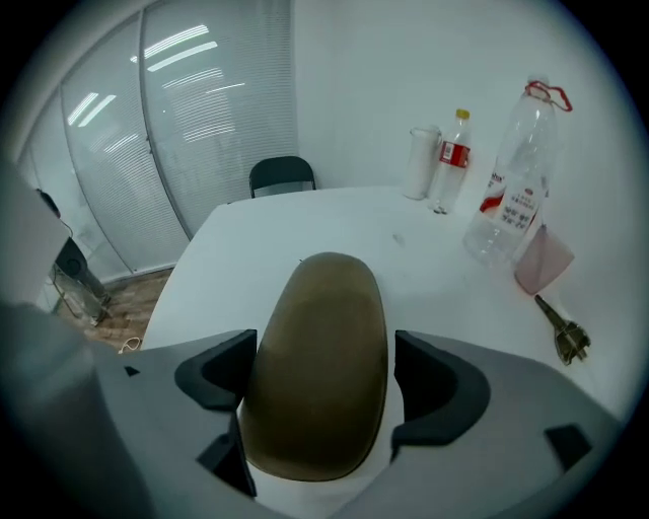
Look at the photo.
Is point (420, 131) located more distant from the camera compared to point (295, 150)? True or false?
False.

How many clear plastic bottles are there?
Two

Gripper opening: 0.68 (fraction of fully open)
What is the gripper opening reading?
The gripper opening reads 0.68 of fully open.

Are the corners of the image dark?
Yes, the corners are black, as with a fisheye lens.

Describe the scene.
A gripper is positioned around a brown oval object over a white table. Clear bottles, a white container, a pinkish item and a plug sit toward the right side. Behind the table are a dark chair and glass panels with blinds.

